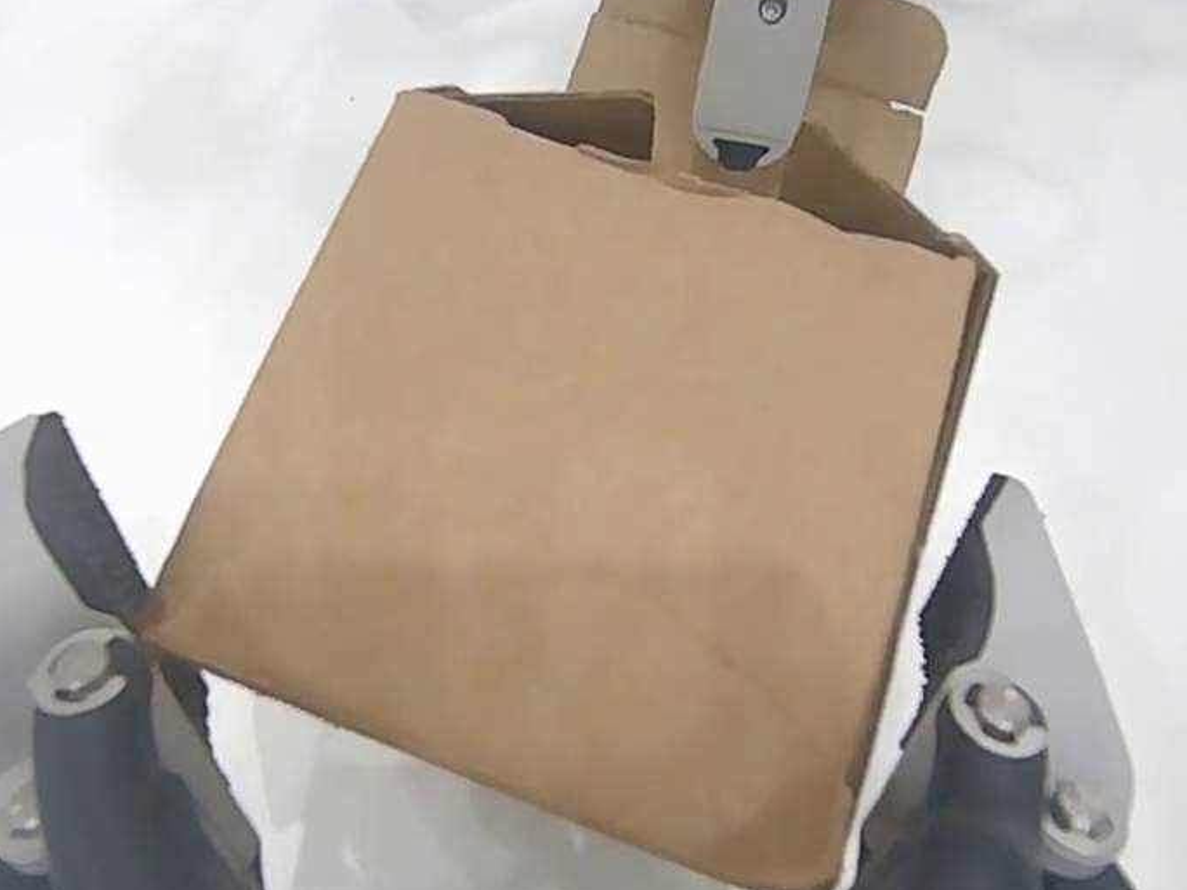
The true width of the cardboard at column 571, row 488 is 8 cm.
